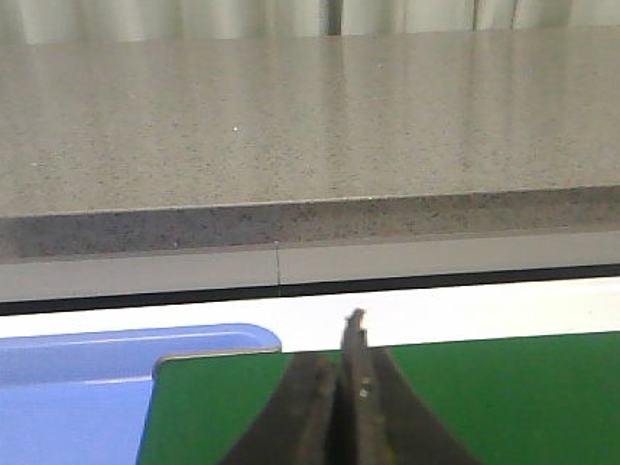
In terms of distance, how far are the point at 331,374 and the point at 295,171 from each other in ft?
1.807

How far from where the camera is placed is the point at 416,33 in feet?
3.862

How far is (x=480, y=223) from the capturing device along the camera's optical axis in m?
0.613

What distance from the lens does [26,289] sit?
62.2 cm

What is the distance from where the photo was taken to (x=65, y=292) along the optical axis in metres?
0.626

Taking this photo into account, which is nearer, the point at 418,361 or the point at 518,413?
the point at 518,413

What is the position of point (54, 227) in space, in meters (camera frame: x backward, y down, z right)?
(-0.591, -0.004, -0.209)

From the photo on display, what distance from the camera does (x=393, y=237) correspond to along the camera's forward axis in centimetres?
61.6

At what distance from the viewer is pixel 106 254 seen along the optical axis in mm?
608

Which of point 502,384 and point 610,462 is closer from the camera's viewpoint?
point 610,462

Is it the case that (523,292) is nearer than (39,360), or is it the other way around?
(39,360)

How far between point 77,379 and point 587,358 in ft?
1.179

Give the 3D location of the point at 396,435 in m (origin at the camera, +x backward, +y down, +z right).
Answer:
(-0.086, 0.025, 0.011)

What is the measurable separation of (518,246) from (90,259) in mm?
373

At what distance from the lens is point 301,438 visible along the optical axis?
0.087m

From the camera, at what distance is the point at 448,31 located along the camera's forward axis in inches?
48.10

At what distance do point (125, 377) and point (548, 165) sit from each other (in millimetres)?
410

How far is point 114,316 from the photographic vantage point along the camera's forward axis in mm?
616

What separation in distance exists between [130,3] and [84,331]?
693 millimetres

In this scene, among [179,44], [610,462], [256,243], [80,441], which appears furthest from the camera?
[179,44]

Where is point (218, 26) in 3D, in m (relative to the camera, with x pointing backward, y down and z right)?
(-1.172, -0.338, -0.149)

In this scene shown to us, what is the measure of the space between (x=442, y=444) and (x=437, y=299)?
545 millimetres

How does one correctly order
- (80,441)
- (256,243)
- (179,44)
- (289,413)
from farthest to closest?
(179,44) > (256,243) > (80,441) > (289,413)
